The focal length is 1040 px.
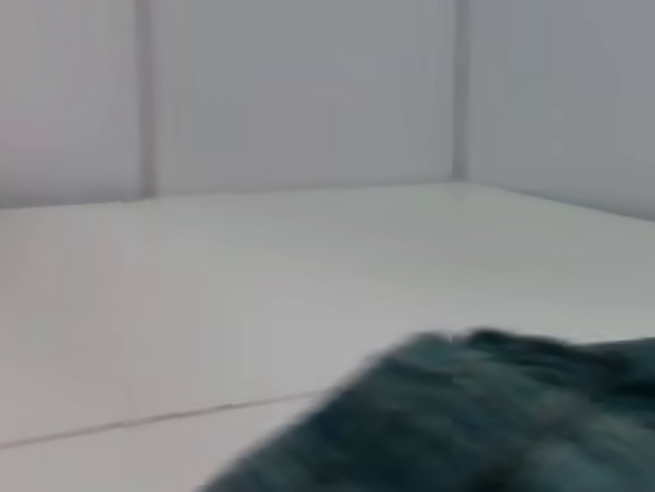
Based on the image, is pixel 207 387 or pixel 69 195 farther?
pixel 69 195

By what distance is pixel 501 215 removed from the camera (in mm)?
1014

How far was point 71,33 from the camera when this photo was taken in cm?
99.8

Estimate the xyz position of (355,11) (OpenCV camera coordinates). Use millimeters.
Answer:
(30, -257, 1134)

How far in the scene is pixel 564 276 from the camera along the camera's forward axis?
0.763 m

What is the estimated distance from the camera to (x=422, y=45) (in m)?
1.180

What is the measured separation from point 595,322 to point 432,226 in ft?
1.077

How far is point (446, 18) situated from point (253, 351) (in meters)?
0.723

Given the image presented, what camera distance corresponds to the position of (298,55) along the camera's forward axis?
3.649ft

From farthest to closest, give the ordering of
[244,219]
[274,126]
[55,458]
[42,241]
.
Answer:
[274,126]
[244,219]
[42,241]
[55,458]

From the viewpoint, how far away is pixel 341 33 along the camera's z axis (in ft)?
3.712

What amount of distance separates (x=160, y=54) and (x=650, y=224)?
0.504 meters

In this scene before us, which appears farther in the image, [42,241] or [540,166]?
[540,166]

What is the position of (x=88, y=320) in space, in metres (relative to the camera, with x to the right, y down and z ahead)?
(-0.140, 0.044, 0.619)

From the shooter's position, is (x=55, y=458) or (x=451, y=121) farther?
(x=451, y=121)

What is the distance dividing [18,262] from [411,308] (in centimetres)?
30.3

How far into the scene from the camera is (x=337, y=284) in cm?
72.3

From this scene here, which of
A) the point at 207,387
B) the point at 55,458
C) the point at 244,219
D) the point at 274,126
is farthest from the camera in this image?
the point at 274,126

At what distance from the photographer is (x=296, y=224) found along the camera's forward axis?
94.8 cm

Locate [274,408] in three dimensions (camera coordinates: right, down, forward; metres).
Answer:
(-0.024, 0.073, 0.477)

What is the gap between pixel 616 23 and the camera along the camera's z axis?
1046mm

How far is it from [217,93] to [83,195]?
0.563ft

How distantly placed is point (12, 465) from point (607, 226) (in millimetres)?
687
